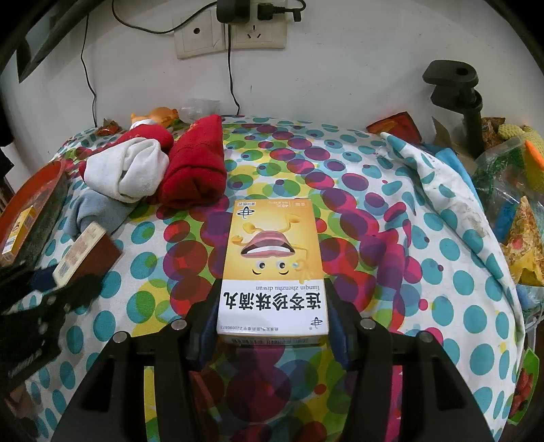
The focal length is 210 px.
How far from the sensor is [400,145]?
0.588 ft

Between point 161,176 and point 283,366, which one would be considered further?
point 161,176

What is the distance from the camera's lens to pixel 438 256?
0.136 m

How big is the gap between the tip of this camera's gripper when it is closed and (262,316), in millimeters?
41

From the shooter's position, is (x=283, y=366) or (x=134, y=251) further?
(x=134, y=251)

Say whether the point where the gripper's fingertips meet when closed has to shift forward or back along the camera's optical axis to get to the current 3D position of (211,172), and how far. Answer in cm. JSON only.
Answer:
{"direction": "forward", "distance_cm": 2.0}

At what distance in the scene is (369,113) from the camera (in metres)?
0.252

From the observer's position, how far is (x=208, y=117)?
0.603 ft

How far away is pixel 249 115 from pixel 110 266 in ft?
0.945

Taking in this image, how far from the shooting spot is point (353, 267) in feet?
0.443

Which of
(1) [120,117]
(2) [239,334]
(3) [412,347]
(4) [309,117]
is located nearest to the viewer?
(3) [412,347]

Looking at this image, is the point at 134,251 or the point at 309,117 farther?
the point at 309,117

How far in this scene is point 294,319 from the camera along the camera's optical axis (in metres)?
0.087

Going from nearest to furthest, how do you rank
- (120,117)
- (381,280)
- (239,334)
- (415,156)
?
(239,334), (381,280), (415,156), (120,117)

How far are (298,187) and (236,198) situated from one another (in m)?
0.056

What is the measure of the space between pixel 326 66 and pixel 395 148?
14.9 cm

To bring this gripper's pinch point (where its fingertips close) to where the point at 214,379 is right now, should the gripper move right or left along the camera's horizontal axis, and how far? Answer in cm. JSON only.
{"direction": "left", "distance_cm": 3.2}

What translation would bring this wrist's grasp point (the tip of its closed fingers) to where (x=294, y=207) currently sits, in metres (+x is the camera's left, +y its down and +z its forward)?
(-0.014, -0.051, 0.000)

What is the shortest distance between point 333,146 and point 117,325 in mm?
283

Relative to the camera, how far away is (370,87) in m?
0.221

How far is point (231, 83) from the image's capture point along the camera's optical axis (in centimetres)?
25.9

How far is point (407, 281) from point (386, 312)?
4.9 centimetres

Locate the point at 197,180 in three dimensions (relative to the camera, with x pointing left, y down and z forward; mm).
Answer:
(55, -38, 147)

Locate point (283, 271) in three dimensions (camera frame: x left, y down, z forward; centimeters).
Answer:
(-0.6, 2.0, 10.3)

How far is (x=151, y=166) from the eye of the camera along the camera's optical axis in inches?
5.40

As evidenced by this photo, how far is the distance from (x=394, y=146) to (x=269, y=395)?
0.248 meters

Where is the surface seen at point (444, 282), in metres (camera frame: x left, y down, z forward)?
(-0.139, 0.041, 0.121)
